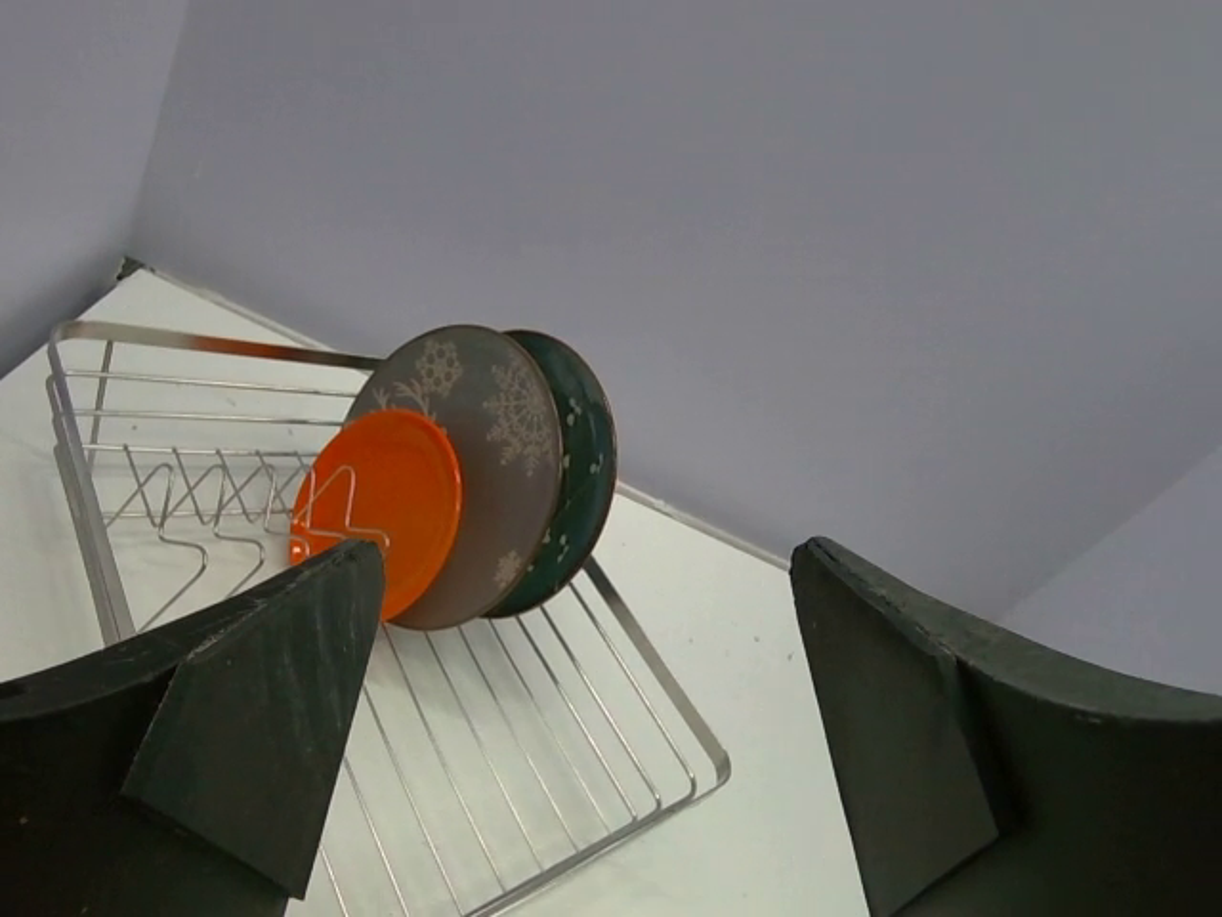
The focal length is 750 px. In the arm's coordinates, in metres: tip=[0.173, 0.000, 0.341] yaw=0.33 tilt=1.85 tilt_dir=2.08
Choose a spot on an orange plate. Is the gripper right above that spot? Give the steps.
Orange plate: pixel (388, 467)
Spot straight below the gripper: below the picture
Error right in the picture: about -0.036 m
Error up in the picture: about 0.316 m
Picture right, in the arm's axes = (cos(yaw), sin(yaw)) = (cos(0.33), sin(0.33)) = (0.946, 0.324)
Picture up, in the arm's axes = (-sin(yaw), cos(yaw)) = (-0.324, 0.946)
Move = error right * picture right + error up * picture up = -0.036 * (0.946, 0.324) + 0.316 * (-0.324, 0.946) = (-0.136, 0.287) m
Target = tip + move = (0.173, 0.000) + (-0.136, 0.287) = (0.037, 0.287) m
Distance to move = sqrt((-0.136)^2 + 0.287^2) = 0.318 m
Lined up (within 0.02 m)? 0.318 >= 0.02, so no
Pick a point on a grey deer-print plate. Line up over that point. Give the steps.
Grey deer-print plate: pixel (464, 373)
Spot straight below the gripper: below the picture
Error right in the picture: about -0.018 m
Error up in the picture: about 0.364 m
Picture right, in the arm's axes = (cos(yaw), sin(yaw)) = (cos(0.33), sin(0.33)) = (0.946, 0.324)
Picture up, in the arm's axes = (-sin(yaw), cos(yaw)) = (-0.324, 0.946)
Move = error right * picture right + error up * picture up = -0.018 * (0.946, 0.324) + 0.364 * (-0.324, 0.946) = (-0.135, 0.339) m
Target = tip + move = (0.173, 0.000) + (-0.135, 0.339) = (0.038, 0.339) m
Distance to move = sqrt((-0.135)^2 + 0.339^2) = 0.365 m
Already lined up (within 0.02 m)? 0.365 >= 0.02, so no
